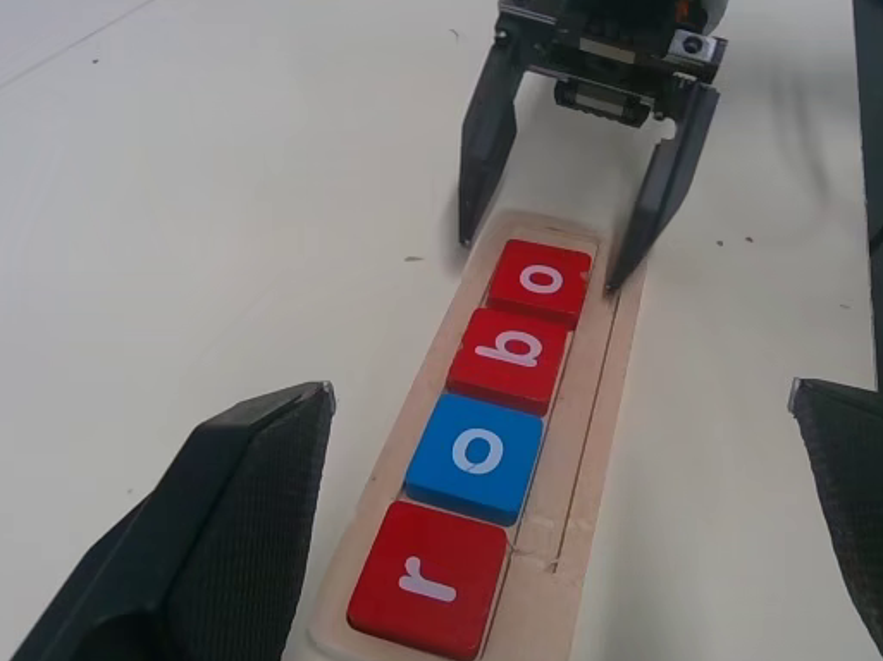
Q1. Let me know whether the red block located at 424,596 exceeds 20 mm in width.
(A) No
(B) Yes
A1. B

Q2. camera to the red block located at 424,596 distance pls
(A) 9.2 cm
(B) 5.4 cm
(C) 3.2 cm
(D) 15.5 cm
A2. D

